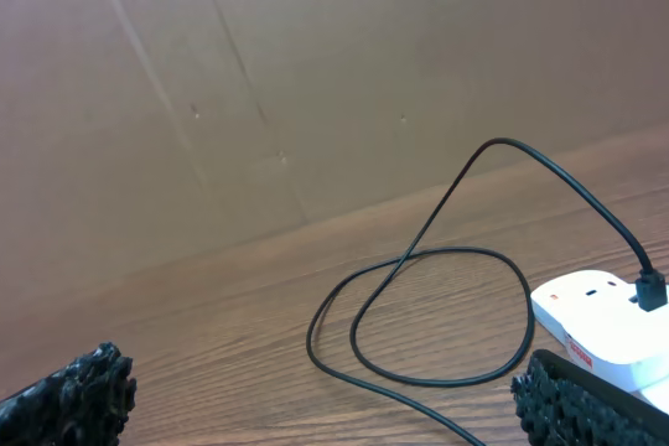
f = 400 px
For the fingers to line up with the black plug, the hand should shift 177 millimeters right.
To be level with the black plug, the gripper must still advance 117 millimeters.
